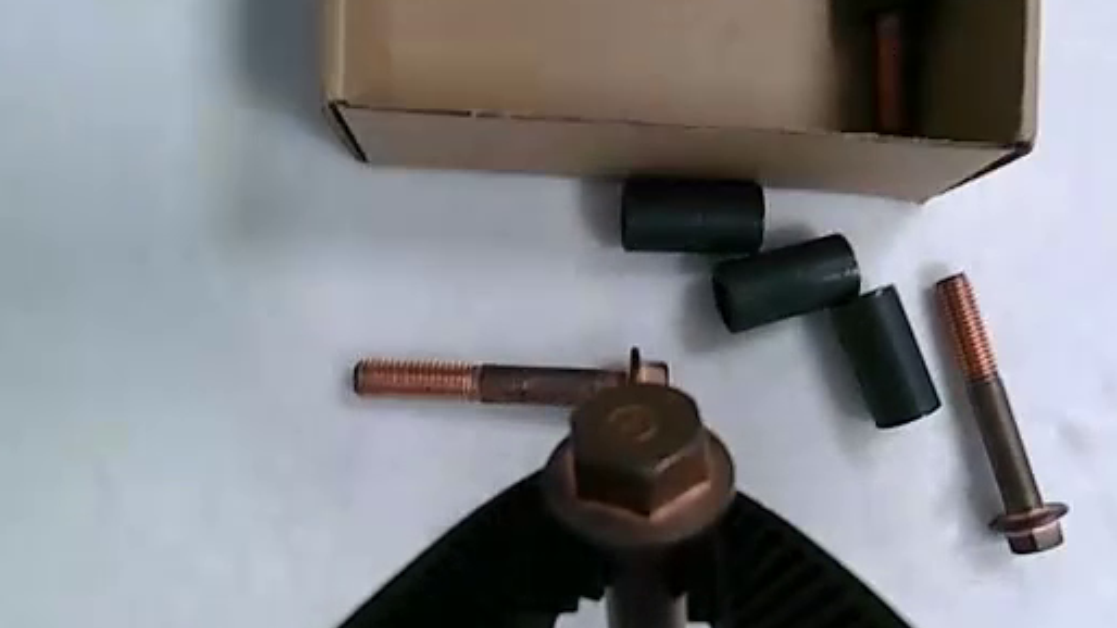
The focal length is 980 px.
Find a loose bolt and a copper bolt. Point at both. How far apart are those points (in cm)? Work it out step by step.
Loose bolt: at (989, 405), depth: about 26.1 cm
Copper bolt: at (646, 485), depth: about 11.1 cm
Offset across the image: about 8.5 cm
Depth offset = 26.1 - 11.1 = 15.0 cm
Total distance = sqrt(offset across the image^2 + depth offset^2) = sqrt(8.5^2 + 15.0^2) = 17.2 cm
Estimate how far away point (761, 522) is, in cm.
12.2
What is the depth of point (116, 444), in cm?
23.4
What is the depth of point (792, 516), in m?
0.259
